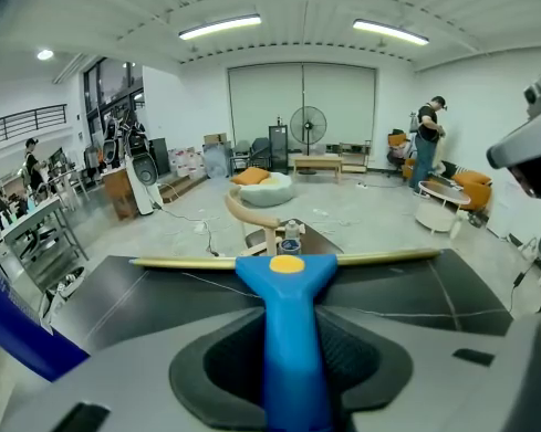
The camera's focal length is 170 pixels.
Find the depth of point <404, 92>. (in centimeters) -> Estimated at 288.1 cm.
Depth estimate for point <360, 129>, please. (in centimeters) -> Estimated at 361.2 cm.
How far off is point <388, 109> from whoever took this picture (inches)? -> Roughly 125.5 in from the viewpoint.
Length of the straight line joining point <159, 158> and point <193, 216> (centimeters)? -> It comes to 260.3 cm.
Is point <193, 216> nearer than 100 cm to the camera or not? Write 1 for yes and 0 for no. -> 0
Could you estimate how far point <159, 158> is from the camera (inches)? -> It's 141.1 in away.
